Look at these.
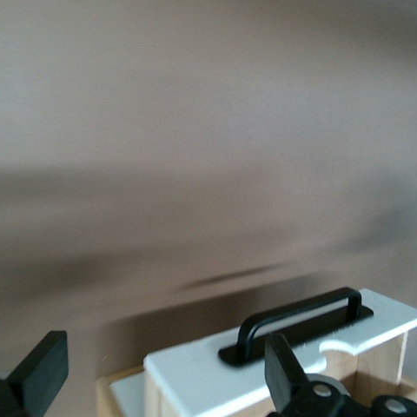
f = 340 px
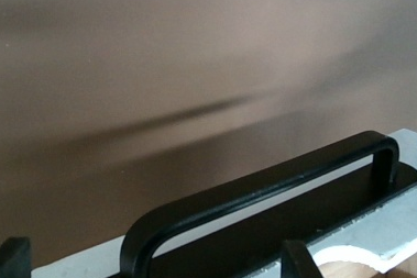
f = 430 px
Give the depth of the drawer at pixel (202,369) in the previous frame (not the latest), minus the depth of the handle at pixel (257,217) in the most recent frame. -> 6.4 cm
